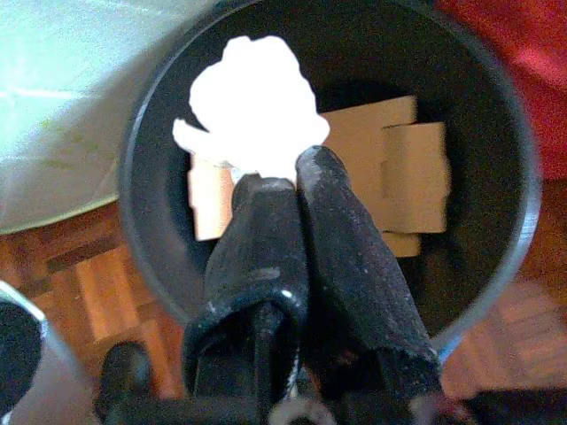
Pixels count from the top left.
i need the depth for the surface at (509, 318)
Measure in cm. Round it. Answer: 50 cm
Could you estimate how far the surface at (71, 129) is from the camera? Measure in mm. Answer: 373 mm
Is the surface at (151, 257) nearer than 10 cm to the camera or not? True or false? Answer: false
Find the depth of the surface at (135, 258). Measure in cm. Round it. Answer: 26 cm
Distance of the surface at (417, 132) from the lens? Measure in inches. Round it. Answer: 13 in
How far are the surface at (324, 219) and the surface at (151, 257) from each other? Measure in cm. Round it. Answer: 24 cm
